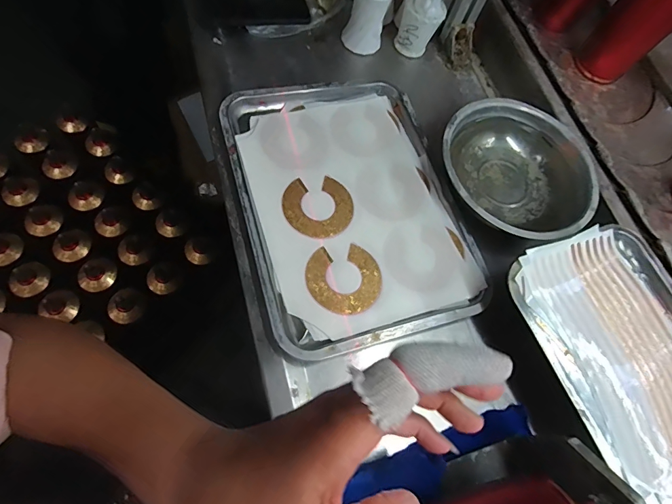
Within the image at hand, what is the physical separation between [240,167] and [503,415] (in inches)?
15.62

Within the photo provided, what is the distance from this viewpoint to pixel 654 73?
65.3 centimetres

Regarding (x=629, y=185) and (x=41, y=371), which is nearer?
(x=41, y=371)

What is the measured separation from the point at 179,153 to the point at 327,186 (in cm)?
58.9

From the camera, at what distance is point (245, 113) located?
0.50 metres

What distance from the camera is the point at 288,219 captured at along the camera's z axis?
453 mm

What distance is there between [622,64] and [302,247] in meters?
0.57

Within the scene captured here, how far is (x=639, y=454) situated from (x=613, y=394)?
55 millimetres

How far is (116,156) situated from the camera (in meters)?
0.92

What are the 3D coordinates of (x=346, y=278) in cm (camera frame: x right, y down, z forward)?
(1.1, 2.9, 43.9)

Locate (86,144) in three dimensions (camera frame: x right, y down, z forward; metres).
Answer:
(-0.603, -0.260, 0.933)

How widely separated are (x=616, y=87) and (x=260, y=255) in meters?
0.62

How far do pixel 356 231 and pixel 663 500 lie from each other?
0.39m

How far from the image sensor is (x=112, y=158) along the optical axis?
0.92 meters

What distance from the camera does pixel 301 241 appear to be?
445 mm

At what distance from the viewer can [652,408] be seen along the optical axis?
0.41 metres

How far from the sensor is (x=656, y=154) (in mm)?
601

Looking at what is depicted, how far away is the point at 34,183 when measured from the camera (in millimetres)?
885

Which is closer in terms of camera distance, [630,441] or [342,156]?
[630,441]

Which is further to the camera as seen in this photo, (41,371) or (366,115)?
(366,115)

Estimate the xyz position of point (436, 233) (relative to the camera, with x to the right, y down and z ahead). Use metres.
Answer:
(0.121, -0.023, 0.482)

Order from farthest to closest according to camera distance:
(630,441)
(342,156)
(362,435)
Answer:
(342,156) → (630,441) → (362,435)

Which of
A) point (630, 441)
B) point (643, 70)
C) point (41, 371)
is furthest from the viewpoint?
point (643, 70)
